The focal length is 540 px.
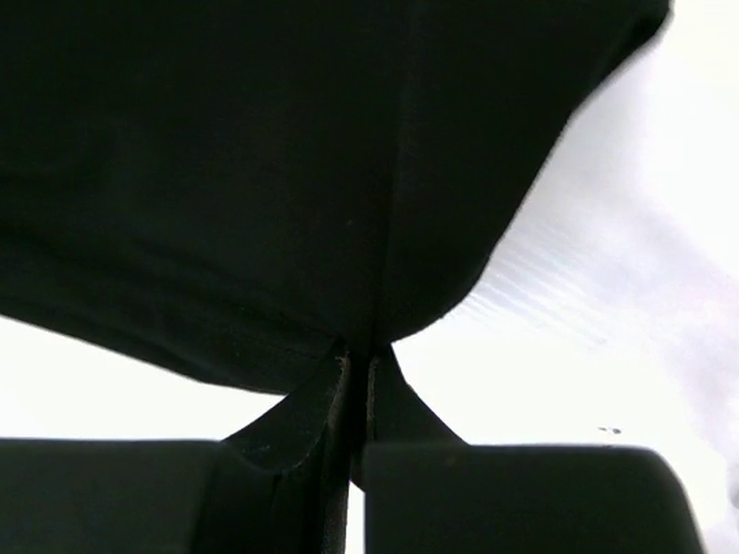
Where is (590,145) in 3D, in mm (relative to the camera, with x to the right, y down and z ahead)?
(82, -49, 197)

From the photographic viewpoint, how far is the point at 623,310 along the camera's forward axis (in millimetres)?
221

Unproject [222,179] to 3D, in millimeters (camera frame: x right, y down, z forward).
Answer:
(-58, -38, 216)

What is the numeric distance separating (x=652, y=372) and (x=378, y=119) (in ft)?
0.52

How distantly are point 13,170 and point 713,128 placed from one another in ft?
0.88

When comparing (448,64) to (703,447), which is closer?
(448,64)

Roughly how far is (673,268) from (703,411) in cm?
7.3

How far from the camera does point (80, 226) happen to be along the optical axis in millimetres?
223

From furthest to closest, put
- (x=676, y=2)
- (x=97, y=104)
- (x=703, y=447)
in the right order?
(x=703, y=447) > (x=97, y=104) > (x=676, y=2)

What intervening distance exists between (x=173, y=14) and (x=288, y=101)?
49mm

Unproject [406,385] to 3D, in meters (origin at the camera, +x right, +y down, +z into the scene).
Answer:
(0.007, 0.021, 0.105)

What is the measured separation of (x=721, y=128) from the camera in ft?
0.63

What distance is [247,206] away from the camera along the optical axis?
219 mm

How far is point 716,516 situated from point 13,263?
0.34 m

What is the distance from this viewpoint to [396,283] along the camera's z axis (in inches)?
7.87

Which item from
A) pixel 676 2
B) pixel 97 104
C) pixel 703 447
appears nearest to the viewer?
pixel 676 2

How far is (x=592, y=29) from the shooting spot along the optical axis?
0.604 feet

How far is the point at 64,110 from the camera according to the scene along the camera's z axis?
0.681 ft

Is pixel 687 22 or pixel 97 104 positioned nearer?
pixel 687 22

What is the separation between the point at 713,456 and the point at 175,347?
0.818 ft

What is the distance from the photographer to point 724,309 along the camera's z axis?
0.22 metres

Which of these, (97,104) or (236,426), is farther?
(236,426)

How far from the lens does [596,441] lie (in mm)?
245
